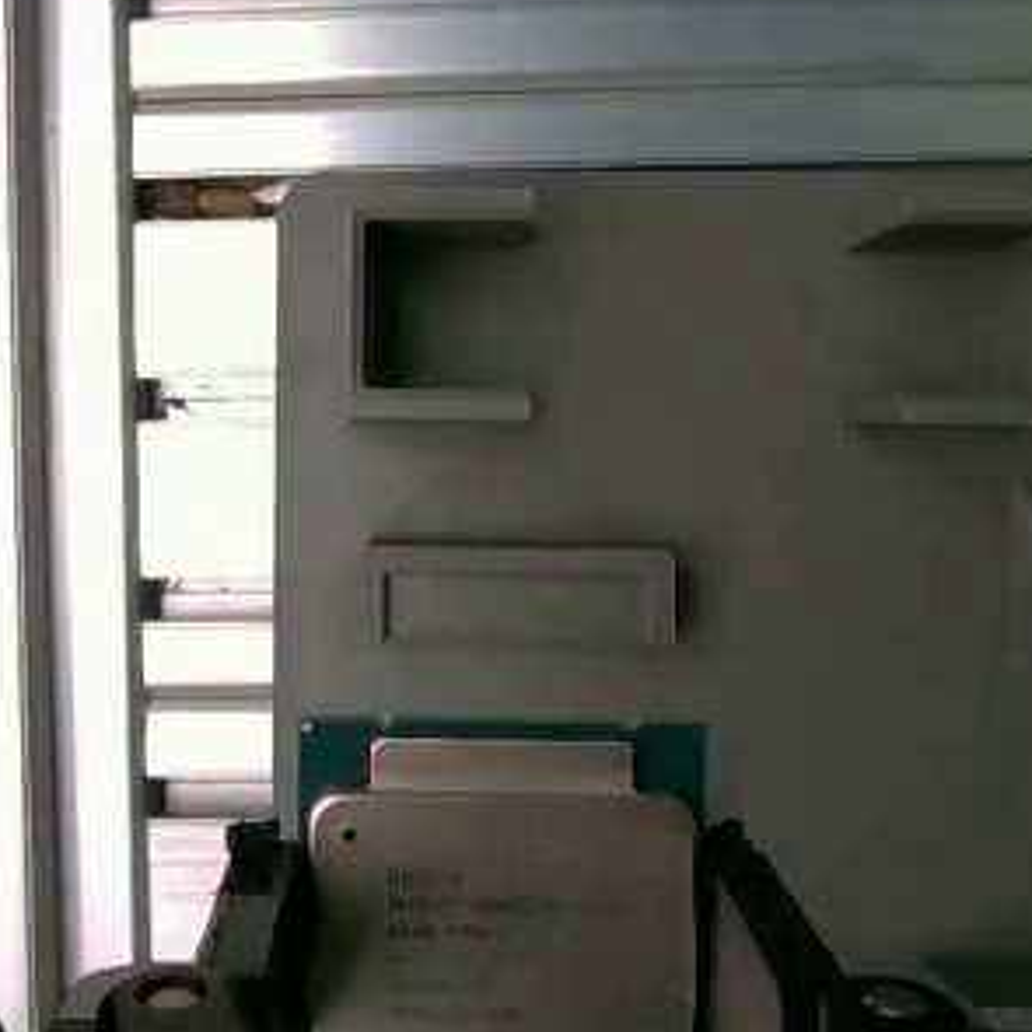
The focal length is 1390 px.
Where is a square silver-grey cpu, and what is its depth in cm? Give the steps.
Location: (502, 984)
Opposite edges: (320, 941), (694, 941)
Size in the image = 694 - 320 = 374 px
Real size: about 4.1 cm
Distance = focal length * real size / size in the image = 1390 * 4.1 / 374 = 15.2 cm
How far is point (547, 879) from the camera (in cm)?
15.0
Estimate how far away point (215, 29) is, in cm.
27.5
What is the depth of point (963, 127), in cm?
26.8
